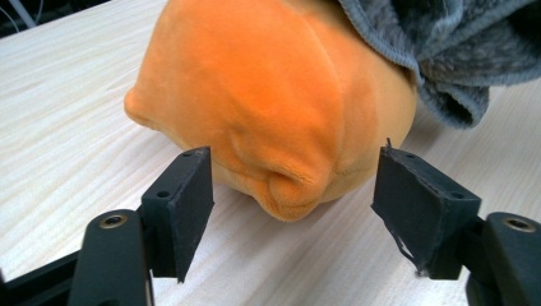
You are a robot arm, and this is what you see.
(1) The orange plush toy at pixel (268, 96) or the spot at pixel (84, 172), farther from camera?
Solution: The spot at pixel (84, 172)
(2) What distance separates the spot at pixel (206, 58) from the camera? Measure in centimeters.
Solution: 10.7 centimeters
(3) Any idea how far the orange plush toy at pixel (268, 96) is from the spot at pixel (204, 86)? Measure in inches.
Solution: 1.0 inches
